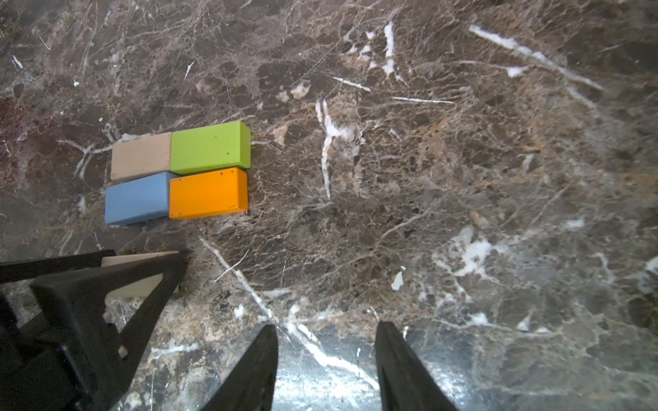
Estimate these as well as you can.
Of the orange brick @ x=207, y=194 and the green brick @ x=209, y=148, the one the claw is nearest to is the orange brick.
In this image, the bare wood brick @ x=141, y=155 sits on the gripper's left.
Compared with the fingertips, the blue brick @ x=137, y=198 sits off to the side by 6 inches to the left.
To point right at the bare wood brick @ x=141, y=155, the image-frame shift for the gripper is up.
